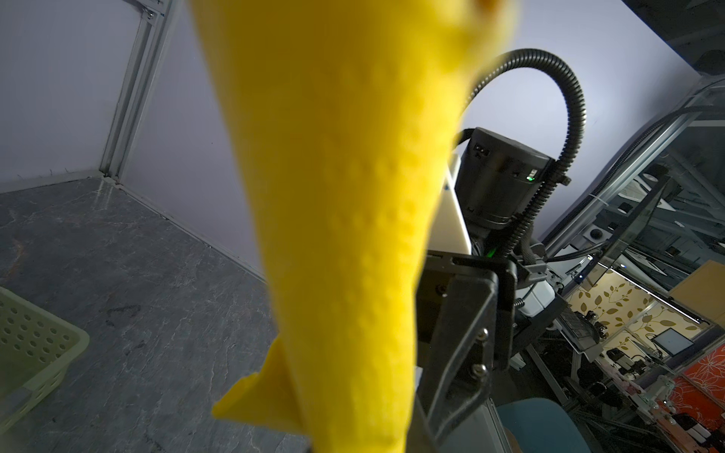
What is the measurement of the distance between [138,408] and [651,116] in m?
1.07

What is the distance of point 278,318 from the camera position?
0.06m

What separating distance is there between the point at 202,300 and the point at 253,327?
0.376 ft

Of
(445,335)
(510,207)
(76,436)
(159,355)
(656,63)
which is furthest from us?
(656,63)

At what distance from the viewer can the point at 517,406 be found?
0.08 metres

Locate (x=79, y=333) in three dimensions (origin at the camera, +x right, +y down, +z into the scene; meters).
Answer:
(-0.339, 0.121, 0.299)

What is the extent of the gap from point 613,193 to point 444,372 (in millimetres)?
749

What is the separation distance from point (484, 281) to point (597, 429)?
3.67 meters

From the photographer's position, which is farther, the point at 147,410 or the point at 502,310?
the point at 147,410

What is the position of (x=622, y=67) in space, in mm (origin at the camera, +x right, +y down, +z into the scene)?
(542, -309, 539)

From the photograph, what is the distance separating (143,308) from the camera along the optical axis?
1.442 ft

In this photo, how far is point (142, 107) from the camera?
60.2 centimetres

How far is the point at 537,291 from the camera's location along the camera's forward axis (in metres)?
0.41

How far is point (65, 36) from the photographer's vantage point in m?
0.44

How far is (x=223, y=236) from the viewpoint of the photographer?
691 mm

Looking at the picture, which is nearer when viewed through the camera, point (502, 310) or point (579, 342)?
point (502, 310)

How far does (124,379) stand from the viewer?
35.8cm

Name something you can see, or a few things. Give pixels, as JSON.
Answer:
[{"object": "napkin", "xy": [344, 234]}]
